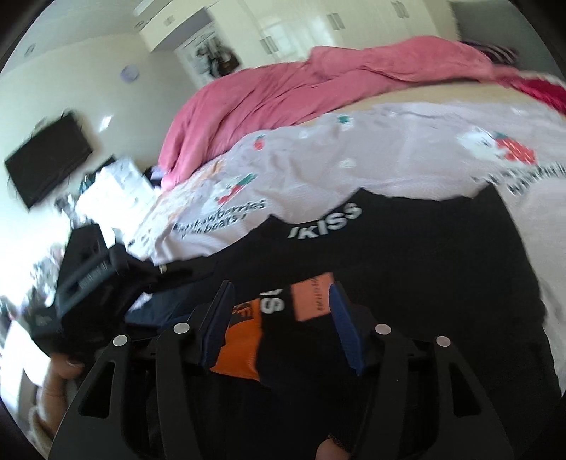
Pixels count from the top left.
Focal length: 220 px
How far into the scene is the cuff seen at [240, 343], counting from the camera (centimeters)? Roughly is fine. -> 17 cm
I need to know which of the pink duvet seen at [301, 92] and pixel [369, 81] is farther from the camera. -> the pink duvet seen at [301, 92]
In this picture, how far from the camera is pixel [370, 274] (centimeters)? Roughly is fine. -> 19 cm
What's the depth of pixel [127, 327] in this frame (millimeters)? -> 148 mm
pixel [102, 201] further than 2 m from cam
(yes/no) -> no
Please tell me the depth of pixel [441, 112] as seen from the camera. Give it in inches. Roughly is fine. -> 13 in
